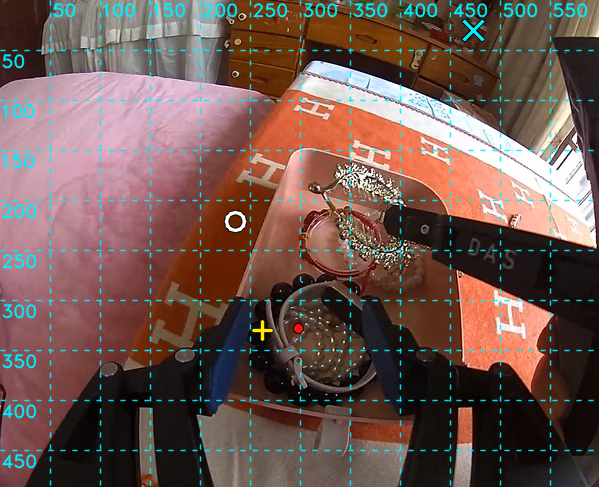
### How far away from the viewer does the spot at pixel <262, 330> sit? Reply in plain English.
From where the picture was taken, the spot at pixel <262, 330> is about 6.1 inches away.

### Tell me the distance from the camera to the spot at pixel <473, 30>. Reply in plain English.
The spot at pixel <473, 30> lies at roughly 30.2 inches from the camera.

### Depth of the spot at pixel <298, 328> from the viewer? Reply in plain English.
In this image, the depth of the spot at pixel <298, 328> is roughly 6.5 inches.

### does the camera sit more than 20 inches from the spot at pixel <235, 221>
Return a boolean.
False

